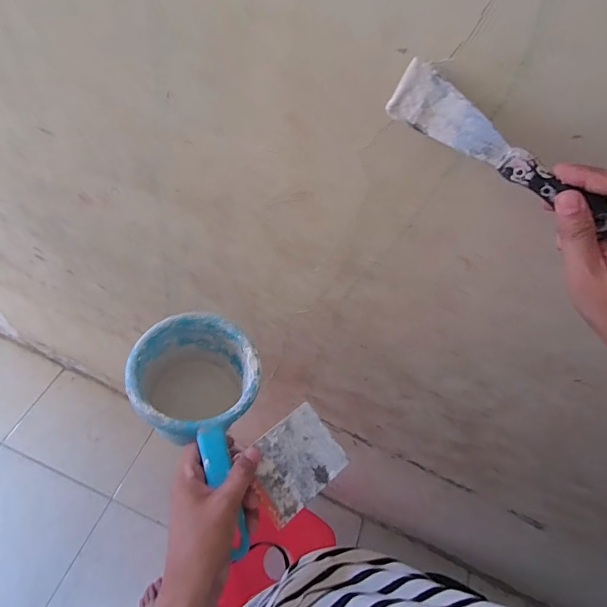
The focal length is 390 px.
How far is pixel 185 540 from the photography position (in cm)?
33.4

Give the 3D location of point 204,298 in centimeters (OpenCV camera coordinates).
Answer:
(-18.5, -1.0, 71.6)

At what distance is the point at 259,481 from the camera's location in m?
0.399

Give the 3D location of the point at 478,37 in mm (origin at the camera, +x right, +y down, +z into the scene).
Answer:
(129, -198, 294)

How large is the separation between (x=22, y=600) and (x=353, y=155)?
5.043ft

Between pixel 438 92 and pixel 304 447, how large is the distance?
14.17 inches

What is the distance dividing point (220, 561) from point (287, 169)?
389 mm

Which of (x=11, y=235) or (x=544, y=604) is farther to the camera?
(x=544, y=604)

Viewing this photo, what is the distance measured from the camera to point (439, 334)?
56.6cm

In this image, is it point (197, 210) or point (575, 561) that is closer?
point (197, 210)

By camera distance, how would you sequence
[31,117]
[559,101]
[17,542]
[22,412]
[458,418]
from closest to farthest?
1. [559,101]
2. [31,117]
3. [458,418]
4. [17,542]
5. [22,412]

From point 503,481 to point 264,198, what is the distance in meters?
0.787

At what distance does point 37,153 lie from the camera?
576mm

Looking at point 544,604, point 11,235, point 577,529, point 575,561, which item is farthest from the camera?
point 544,604

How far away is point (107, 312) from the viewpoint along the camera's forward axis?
3.046 feet

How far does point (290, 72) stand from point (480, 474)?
2.804ft

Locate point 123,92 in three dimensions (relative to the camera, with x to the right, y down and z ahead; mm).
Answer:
(-207, -242, 435)

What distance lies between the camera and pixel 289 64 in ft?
1.158

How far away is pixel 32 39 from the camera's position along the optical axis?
0.434 metres

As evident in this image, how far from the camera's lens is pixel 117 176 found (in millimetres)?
548

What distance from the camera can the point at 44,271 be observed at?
89.0 centimetres

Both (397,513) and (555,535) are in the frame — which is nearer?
(555,535)

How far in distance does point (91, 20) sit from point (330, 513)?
1511 millimetres
